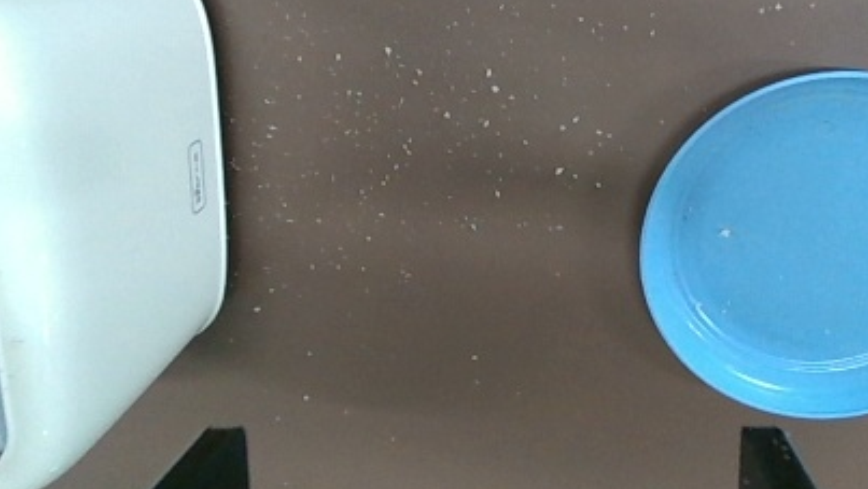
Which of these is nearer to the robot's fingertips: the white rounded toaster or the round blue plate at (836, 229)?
The white rounded toaster
